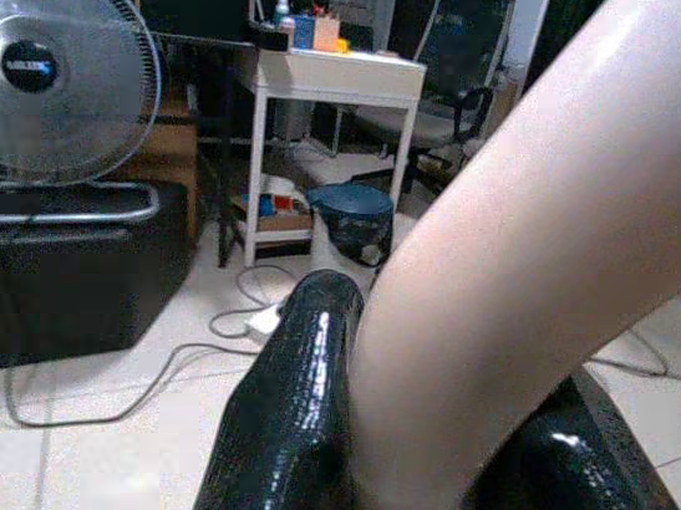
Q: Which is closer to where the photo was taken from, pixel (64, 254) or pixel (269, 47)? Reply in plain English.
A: The nearer one is pixel (64, 254).
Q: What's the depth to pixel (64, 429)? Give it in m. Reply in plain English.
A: 0.922 metres from the camera.
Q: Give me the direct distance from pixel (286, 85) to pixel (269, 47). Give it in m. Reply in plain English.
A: Best guess: 0.110 metres.
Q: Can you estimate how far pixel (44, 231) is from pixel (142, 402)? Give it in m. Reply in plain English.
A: ~0.375 metres
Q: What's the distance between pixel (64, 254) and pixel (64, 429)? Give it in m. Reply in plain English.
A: It's about 0.320 metres.
